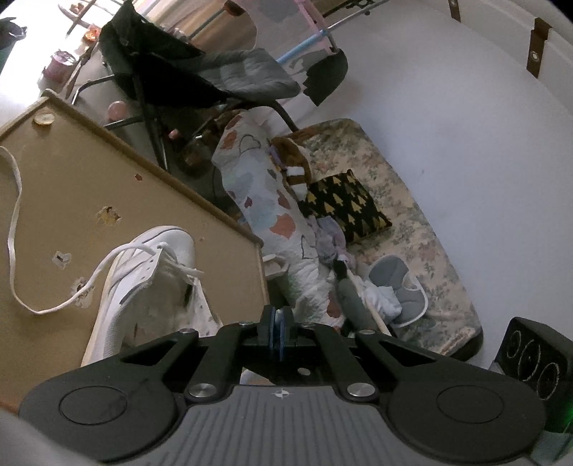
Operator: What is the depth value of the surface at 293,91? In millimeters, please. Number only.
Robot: 962
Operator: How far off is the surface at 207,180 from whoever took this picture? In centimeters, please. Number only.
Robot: 144.7
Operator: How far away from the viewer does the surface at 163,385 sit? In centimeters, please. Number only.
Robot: 6.0
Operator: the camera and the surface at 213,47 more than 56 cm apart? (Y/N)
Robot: Y.
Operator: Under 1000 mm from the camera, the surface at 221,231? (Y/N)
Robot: Y.
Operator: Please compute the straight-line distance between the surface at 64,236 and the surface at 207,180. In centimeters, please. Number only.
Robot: 131.2
